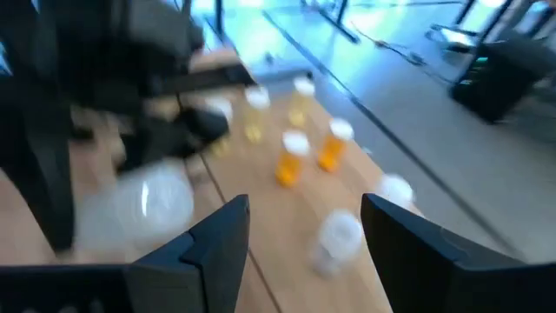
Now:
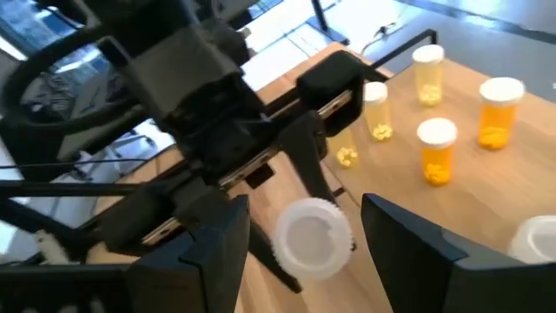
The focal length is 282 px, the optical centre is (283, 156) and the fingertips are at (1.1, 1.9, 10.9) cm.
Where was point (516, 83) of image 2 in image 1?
[349, 127]
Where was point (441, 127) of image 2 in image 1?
[299, 140]
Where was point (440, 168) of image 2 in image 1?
[290, 173]
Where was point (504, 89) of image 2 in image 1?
[341, 128]
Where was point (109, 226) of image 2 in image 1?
out of view
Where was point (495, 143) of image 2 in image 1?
[328, 167]
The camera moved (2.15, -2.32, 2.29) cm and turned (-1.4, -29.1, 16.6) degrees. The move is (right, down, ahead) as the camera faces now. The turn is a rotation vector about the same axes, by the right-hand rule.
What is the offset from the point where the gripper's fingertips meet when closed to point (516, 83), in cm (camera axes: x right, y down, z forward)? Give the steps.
Same point in image 1: (349, 127)
Lens distortion: small
With the camera's turn undone = (349, 127) rotated by (1.4, 29.1, -16.6) degrees = (519, 62)
Disparity in y = 62 - 83 = -21 px
Pixels from centre = 62 - 156 = -94 px
Depth = (focal length * move down - pixels from centre * move ahead) / disparity = (282 * (-2.32) - (-94) * 2.29) / (-21) = (-654.24 - (-215.26)) / (-21) = -438.98 / (-21) = 20.9 cm
Right of the camera: about 17.5 cm
Down from the camera: about -5.5 cm
From the fingertips = (right, down, depth) - fingertips = (17.5, -5.5, 20.9) - (1.1, 1.9, 10.9) = (16.4, -7.4, 10.0) cm
Between the fingers? no
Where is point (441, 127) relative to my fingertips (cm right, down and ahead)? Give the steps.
Same point in image 1: (299, 140)
Lens distortion: small
With the camera's turn undone = (299, 140) rotated by (1.4, 29.1, -16.6) degrees = (451, 102)
Disparity in y = 102 - 127 = -25 px
Pixels from centre = 102 - 156 = -54 px
Depth = (focal length * move down - pixels from centre * move ahead) / disparity = (282 * (-2.32) - (-54) * 2.29) / (-25) = (-654.24 - (-123.66)) / (-25) = -530.58 / (-25) = 21.2 cm
Right of the camera = (x - centre x) * depth / focal length = (441 - 283) * 21.2 / 282 = 11.9 cm
Down from the camera = (y - centre y) * depth / focal length = (127 - 156) * 21.2 / 282 = -2.2 cm
From the fingertips = (right, down, depth) - fingertips = (11.9, -2.2, 21.2) - (1.1, 1.9, 10.9) = (10.8, -4.1, 10.3) cm
Between the fingers? no
